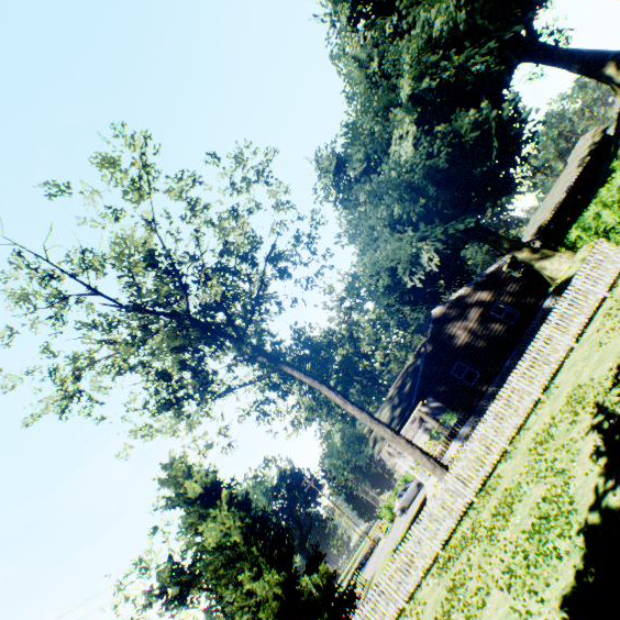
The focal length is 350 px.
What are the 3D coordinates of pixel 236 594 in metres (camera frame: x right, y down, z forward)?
(-4.34, 16.84, 21.33)

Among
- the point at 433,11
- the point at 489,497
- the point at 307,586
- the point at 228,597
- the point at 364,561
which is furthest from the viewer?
the point at 364,561

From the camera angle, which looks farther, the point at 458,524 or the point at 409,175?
the point at 409,175

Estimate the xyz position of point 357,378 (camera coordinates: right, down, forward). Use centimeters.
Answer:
(637, 908, 4720)

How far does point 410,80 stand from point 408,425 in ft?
173

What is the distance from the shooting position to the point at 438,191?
28751mm

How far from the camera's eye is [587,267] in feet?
49.7

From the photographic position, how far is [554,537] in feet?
23.6

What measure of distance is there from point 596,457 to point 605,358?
442 centimetres

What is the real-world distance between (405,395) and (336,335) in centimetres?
2327

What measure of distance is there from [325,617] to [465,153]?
108ft

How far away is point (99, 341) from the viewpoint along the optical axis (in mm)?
17083

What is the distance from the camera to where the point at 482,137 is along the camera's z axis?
89.9ft

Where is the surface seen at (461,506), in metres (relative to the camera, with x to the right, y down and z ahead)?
(6.16, 7.97, 14.67)

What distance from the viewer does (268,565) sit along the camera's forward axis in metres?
21.4

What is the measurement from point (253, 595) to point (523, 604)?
21087mm

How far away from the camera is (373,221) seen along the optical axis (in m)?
35.3

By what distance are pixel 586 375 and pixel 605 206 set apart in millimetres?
19208

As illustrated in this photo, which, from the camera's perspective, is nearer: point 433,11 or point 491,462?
point 491,462

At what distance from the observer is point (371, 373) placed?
148ft

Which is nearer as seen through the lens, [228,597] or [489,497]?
[489,497]

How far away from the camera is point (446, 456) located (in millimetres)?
23575

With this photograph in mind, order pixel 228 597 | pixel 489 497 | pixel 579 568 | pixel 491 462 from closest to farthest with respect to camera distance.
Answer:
pixel 579 568, pixel 489 497, pixel 491 462, pixel 228 597
